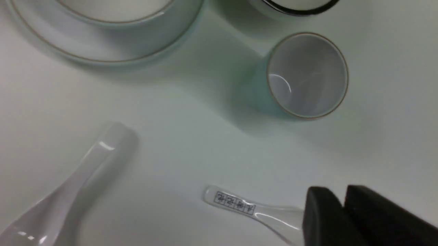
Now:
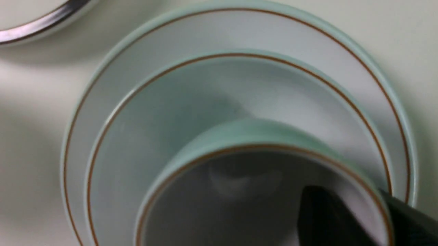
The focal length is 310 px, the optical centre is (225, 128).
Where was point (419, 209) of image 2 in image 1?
out of view
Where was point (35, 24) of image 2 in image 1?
out of view
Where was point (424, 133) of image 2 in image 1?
out of view
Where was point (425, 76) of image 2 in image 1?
out of view
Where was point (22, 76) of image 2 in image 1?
out of view
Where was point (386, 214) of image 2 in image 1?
on the gripper
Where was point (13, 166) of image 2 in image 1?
out of view
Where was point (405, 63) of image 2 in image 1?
out of view
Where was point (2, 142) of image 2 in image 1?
out of view
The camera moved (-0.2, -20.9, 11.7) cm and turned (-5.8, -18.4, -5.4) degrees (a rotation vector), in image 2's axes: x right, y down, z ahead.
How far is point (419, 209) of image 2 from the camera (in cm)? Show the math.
In image 1: out of view, so can't triangulate
Depth by eye ≈ 16.9 cm
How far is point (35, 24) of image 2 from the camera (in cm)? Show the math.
In image 1: out of view, so can't triangulate
Depth by eye ≈ 17.3 cm
